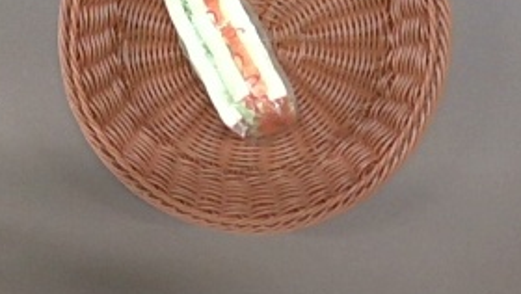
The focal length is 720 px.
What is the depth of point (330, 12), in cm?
57.0
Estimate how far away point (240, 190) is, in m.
0.603
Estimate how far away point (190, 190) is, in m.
0.593
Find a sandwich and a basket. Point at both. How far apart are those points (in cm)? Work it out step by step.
Sandwich: at (226, 45), depth ≈ 49.7 cm
Basket: at (378, 123), depth ≈ 58.1 cm
Gap in the image plane ≈ 12.9 cm
Depth gap = 58.1 − 49.7 = 8.4 cm
Distance = √(gap in the image plane² + depth gap²) = √(12.9² + 8.4²) = 15.4 cm
